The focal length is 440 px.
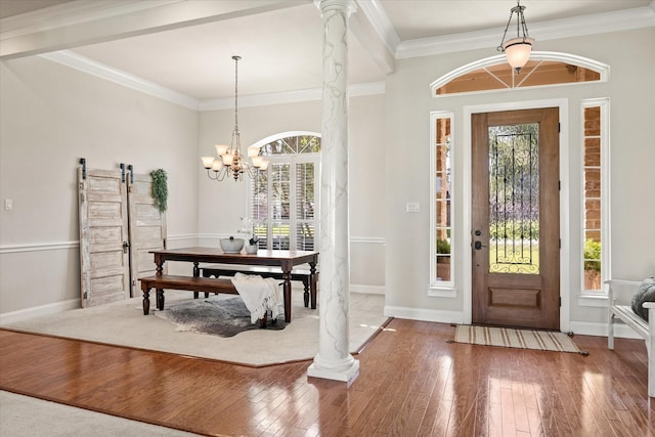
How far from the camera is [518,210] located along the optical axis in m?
4.64

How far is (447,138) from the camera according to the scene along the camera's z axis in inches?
195

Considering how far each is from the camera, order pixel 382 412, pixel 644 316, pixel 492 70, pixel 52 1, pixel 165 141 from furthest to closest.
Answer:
pixel 165 141 > pixel 492 70 > pixel 52 1 > pixel 644 316 > pixel 382 412

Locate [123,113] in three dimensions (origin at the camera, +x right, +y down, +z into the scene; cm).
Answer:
(-290, -150, 628)

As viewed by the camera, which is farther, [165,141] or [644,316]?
[165,141]

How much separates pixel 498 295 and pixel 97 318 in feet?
14.7

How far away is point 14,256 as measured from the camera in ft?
16.2

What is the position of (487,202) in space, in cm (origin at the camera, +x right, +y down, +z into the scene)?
(172, -18, 476)

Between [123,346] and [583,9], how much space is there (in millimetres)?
5332

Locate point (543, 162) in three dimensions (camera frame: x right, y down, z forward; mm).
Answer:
(2234, -581, 4562)

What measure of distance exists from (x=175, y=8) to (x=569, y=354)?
456cm

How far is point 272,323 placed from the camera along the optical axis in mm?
4738

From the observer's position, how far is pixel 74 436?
2.41m

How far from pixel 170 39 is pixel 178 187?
296cm

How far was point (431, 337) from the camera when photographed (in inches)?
171

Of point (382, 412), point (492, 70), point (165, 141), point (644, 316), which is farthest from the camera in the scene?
point (165, 141)

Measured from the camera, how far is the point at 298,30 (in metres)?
4.71

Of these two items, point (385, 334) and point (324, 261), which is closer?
point (324, 261)

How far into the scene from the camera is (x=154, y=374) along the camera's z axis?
334 cm

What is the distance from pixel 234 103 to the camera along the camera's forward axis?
24.7ft

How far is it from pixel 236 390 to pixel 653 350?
278 centimetres

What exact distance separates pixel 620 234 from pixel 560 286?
75cm

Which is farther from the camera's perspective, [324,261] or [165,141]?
[165,141]
